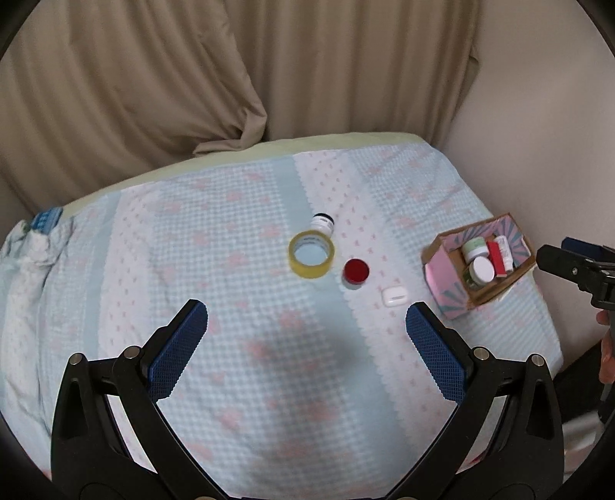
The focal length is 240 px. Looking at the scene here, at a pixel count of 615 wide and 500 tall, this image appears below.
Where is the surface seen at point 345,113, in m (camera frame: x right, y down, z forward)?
(0.137, -0.441, 0.747)

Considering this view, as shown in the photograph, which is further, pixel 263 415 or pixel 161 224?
pixel 161 224

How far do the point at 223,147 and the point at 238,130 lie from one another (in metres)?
0.071

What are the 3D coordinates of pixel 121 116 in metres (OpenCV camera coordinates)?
(-0.485, -0.317, 0.411)

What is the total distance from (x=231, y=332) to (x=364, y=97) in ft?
2.752

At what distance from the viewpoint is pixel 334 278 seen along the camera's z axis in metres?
0.477

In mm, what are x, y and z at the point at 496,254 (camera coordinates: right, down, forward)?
(509, 45, 483)

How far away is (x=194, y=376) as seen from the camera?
1.103ft

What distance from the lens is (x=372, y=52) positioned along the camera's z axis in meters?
0.580

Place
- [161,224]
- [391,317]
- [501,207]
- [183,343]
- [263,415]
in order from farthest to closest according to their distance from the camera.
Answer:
[501,207] > [161,224] > [391,317] > [263,415] > [183,343]

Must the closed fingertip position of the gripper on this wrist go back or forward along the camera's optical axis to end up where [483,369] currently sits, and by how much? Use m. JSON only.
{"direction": "back", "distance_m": 0.076}

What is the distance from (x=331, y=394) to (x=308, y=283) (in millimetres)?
221

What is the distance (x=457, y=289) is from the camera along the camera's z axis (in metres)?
0.408

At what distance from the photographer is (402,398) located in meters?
0.330

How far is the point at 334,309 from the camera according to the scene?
1.439 feet

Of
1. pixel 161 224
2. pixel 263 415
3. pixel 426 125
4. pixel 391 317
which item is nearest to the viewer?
pixel 263 415

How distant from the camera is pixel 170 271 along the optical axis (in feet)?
1.508

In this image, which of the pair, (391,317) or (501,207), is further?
(501,207)

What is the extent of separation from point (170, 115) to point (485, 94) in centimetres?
115.9

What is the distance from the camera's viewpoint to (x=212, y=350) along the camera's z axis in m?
0.371

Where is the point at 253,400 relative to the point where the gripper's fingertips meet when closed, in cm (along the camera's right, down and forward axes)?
(-9.1, 24.1, 19.4)

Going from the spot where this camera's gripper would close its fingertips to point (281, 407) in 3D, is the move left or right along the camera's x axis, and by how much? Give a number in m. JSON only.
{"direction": "left", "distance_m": 0.042}

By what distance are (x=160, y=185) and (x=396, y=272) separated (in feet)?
2.385

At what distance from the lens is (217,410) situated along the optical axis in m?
0.304

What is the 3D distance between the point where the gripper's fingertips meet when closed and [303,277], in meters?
0.346

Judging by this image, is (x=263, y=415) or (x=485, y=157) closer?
(x=263, y=415)

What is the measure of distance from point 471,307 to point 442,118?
2.911 feet
